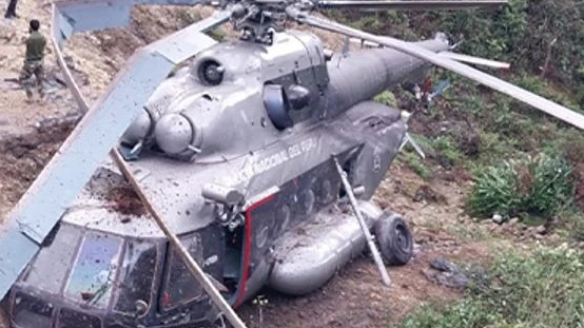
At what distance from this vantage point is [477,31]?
838 inches

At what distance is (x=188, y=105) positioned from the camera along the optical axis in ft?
27.9

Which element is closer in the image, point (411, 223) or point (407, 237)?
point (407, 237)

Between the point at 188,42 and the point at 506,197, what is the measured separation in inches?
384

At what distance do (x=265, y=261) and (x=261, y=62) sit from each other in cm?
211

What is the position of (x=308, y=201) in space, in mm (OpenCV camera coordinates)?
(165, 426, 9929)

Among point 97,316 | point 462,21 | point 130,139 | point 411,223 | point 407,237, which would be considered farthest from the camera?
point 462,21

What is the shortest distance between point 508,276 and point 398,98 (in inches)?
355

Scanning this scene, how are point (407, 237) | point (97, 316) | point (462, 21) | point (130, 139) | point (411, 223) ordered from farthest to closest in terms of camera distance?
point (462, 21)
point (411, 223)
point (407, 237)
point (130, 139)
point (97, 316)

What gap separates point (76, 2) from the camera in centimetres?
780

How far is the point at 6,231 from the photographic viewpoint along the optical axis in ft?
16.1

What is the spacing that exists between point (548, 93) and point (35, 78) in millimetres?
13536

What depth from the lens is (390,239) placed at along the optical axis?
1091cm

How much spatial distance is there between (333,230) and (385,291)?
3.43ft

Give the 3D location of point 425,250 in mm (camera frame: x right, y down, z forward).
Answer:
(1767, 1170, 12238)

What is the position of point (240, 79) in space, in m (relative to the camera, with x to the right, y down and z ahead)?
(-0.54, -0.89, 9.09)

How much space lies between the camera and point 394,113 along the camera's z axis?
11.8m

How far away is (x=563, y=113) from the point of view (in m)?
6.82

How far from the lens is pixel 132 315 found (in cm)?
718

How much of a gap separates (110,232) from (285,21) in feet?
11.7

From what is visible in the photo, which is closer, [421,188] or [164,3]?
[164,3]

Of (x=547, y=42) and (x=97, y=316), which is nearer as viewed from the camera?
(x=97, y=316)

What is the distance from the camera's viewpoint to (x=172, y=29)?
16540mm
